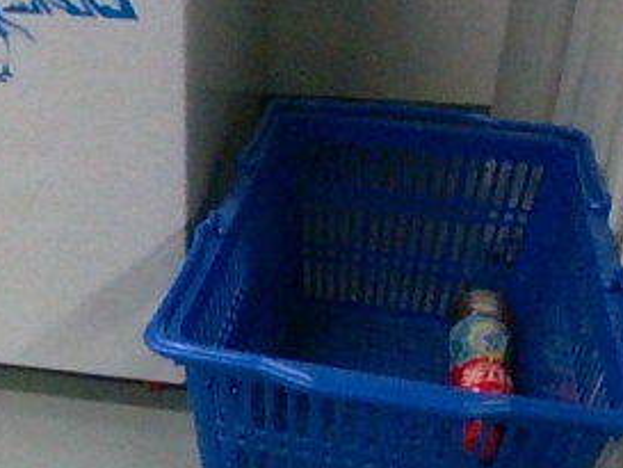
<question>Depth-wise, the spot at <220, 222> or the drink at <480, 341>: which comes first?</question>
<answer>spot at <220, 222></answer>
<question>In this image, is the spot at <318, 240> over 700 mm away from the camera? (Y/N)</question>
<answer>Y</answer>
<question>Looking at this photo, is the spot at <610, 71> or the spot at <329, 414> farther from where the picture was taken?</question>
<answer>spot at <610, 71></answer>
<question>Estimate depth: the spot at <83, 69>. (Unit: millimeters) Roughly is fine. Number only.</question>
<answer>703</answer>
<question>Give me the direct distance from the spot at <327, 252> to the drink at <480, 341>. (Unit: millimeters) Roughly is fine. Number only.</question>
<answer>201</answer>
